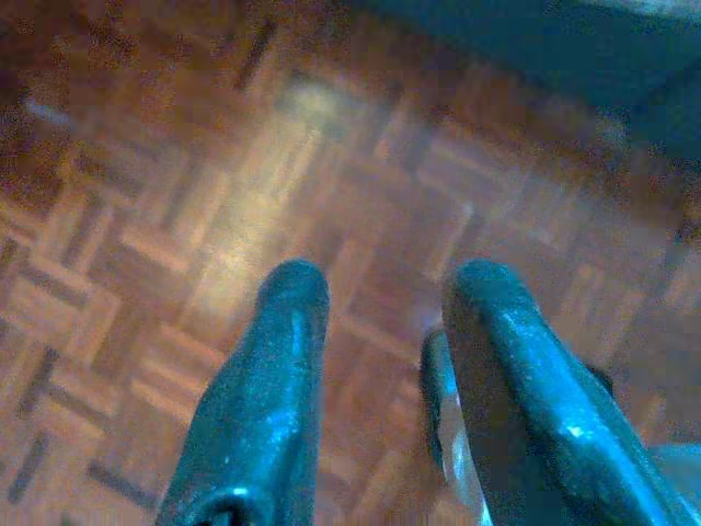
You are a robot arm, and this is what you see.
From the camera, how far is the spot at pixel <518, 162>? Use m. ~0.653 meters
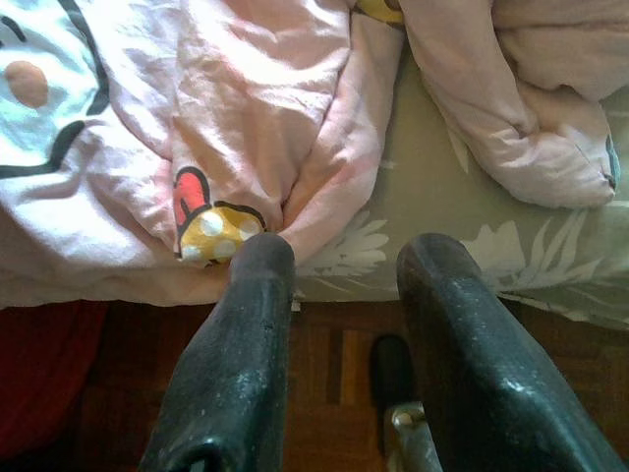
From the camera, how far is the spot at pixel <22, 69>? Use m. ~0.249 meters
